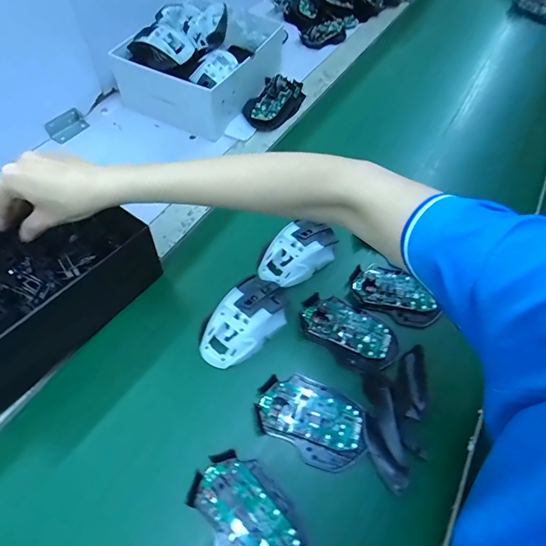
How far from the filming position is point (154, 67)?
1.862 feet

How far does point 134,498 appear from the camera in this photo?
407mm

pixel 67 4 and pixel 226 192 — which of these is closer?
pixel 226 192

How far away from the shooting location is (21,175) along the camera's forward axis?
1.010 feet

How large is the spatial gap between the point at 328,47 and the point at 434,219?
669 mm

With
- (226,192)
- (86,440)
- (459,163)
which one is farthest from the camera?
(459,163)

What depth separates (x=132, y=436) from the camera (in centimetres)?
43.4

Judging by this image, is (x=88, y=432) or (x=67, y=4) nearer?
(x=88, y=432)

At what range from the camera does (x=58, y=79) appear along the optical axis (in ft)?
1.818

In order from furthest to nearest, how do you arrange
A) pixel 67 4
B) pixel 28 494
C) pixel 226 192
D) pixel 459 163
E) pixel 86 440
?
pixel 459 163, pixel 67 4, pixel 86 440, pixel 28 494, pixel 226 192

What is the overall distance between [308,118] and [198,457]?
98.7cm

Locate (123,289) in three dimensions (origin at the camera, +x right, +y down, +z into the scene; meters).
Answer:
(-0.167, 0.018, 0.411)

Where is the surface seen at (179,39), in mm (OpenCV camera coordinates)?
(-144, -357, 561)

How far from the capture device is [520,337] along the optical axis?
22.5cm

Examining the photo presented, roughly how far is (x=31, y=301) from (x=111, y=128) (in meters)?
0.339

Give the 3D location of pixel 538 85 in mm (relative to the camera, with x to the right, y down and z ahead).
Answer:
(549, -387, 757)

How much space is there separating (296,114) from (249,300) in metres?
0.398

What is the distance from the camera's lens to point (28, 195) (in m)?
0.316

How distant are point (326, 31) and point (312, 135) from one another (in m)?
0.378

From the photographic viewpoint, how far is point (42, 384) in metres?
0.380

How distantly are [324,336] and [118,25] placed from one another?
4.599 ft

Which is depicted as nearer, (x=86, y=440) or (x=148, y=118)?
(x=86, y=440)

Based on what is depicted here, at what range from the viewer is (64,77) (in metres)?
0.559
